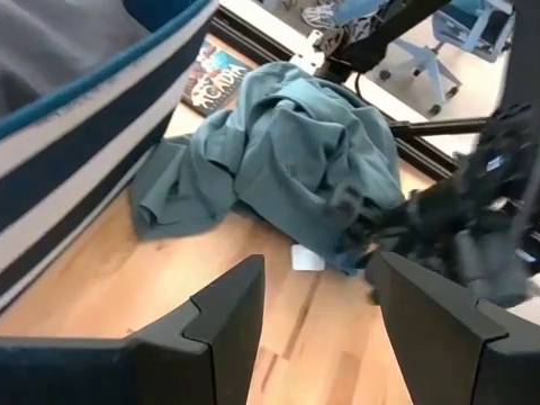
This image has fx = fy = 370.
### Tell me the depth offset from pixel (x=230, y=298) to pixel (x=43, y=153). I need it in mm. Leave out the unit.
135

### Between pixel (x=384, y=188) and pixel (x=496, y=284), which is nearer the lens?
pixel (x=496, y=284)

### Range to pixel (x=172, y=149) (mm)? Leave out the unit.
475

### Depth-wise, pixel (x=291, y=208) or pixel (x=188, y=122): which comes first?
pixel (x=291, y=208)

### Tell me the distance between pixel (x=188, y=122) and pixel (x=496, y=284). I need it in mm. Leave out the unit.
449

### Work out how far pixel (x=43, y=153) is from pixel (x=384, y=188). I need it in mm. Leave out the unit.
376

